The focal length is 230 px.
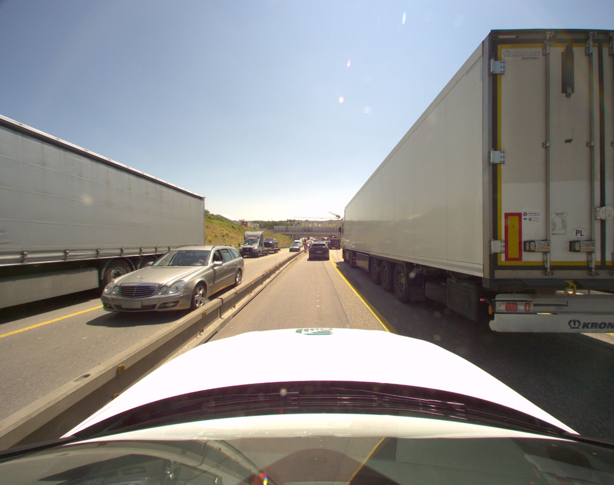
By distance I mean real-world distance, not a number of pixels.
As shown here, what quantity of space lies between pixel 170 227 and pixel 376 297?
28.4 feet

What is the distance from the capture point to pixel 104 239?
6.61m

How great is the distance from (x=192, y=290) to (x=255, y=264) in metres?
11.6

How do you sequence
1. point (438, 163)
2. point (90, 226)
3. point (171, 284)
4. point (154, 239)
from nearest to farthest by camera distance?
point (438, 163) → point (171, 284) → point (90, 226) → point (154, 239)

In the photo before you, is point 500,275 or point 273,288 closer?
point 500,275

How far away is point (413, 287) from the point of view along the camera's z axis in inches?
193

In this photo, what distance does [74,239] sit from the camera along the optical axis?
18.8ft

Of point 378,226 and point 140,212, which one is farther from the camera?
point 140,212

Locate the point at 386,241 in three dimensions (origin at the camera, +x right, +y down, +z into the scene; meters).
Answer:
(2.17, 0.02, 6.59)

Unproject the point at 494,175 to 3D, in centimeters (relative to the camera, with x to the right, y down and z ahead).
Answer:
(209, -74, 262)

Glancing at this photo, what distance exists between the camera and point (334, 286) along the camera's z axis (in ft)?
26.2

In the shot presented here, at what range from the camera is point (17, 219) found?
4.59 meters

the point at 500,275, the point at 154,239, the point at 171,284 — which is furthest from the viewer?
the point at 154,239

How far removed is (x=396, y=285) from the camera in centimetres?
626

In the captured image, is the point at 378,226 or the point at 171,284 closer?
the point at 171,284

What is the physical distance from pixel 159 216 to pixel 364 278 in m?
8.61

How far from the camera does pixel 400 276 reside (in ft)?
19.0

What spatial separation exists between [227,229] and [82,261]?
45932 millimetres

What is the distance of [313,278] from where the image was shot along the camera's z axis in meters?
9.93

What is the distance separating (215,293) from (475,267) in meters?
5.78

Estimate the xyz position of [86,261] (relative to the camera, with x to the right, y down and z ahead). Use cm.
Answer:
(-650, 58, 665)

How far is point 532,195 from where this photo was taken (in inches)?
90.0

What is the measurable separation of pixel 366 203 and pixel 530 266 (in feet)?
23.2
